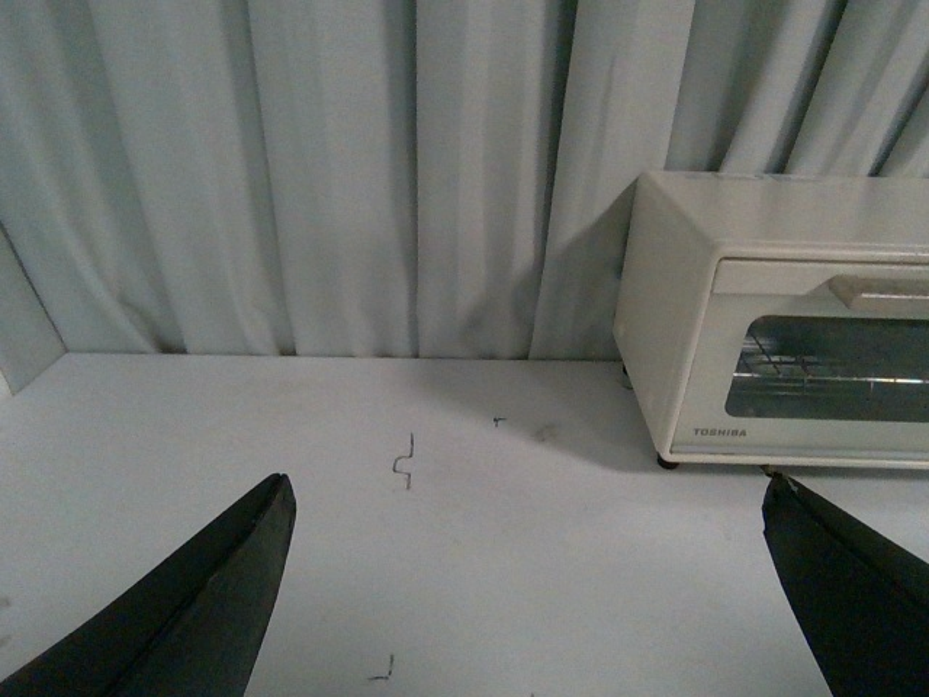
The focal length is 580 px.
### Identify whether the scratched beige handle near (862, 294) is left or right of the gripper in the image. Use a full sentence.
With respect to the fingers, the scratched beige handle near (862, 294) is located on the right.

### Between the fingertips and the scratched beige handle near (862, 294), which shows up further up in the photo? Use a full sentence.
In the photo, the scratched beige handle near (862, 294) appears further up.

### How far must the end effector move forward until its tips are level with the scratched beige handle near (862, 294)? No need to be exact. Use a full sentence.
Looking down the gripper's axis, the fingertips are behind the scratched beige handle near (862, 294) by 24 centimetres.

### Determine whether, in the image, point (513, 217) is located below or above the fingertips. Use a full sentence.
In the image, point (513, 217) is above the fingertips.

